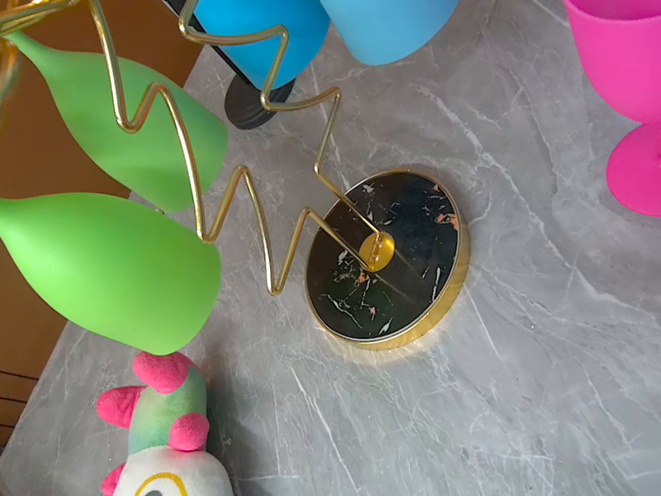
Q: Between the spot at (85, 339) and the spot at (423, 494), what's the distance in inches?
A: The distance is about 20.8 inches.
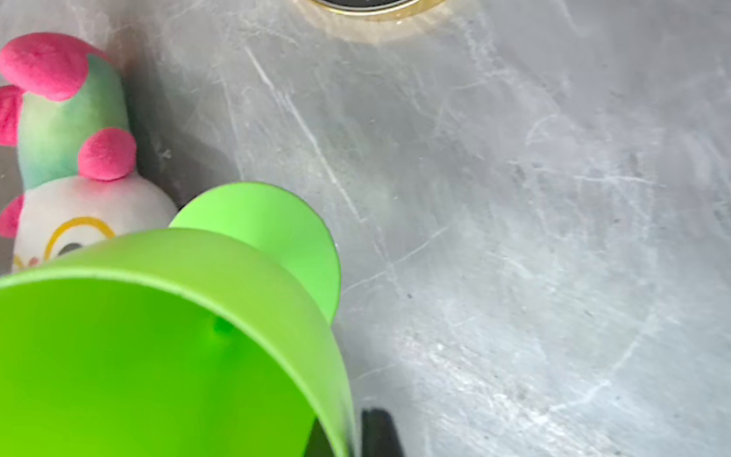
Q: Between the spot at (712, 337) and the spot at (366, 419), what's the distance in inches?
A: The distance is about 8.7 inches.
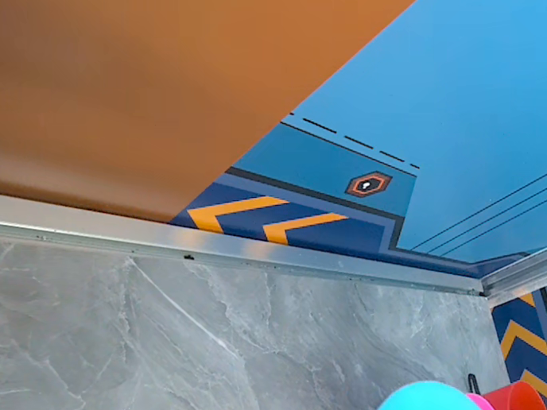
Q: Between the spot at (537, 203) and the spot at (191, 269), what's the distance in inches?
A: The distance is about 16.7 inches.
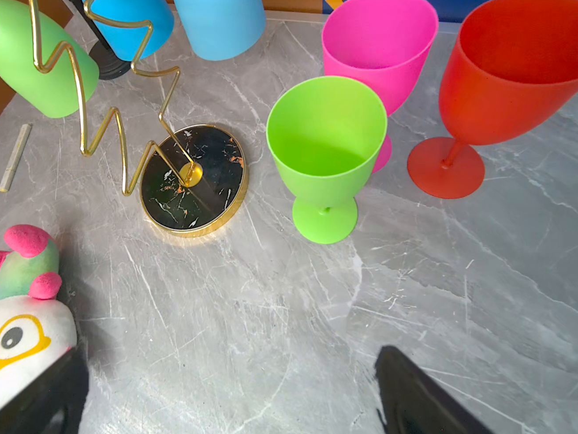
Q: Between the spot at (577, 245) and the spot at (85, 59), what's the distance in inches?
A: The distance is about 20.5 inches.
